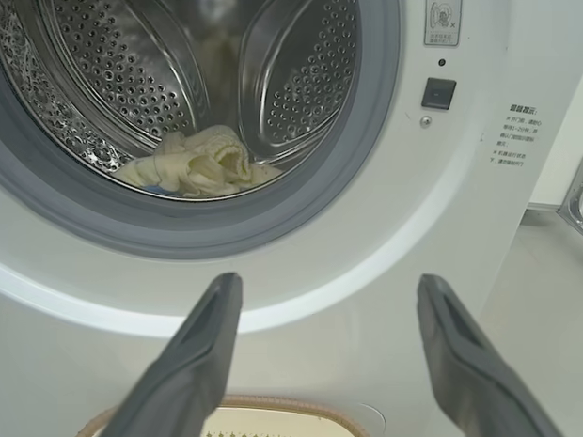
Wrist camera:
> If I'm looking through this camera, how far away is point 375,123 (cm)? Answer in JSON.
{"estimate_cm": 34}
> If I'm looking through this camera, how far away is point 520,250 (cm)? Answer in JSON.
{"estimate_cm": 108}
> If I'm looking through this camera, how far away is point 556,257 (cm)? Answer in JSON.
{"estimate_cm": 107}
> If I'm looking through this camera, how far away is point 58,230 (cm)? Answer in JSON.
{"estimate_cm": 39}
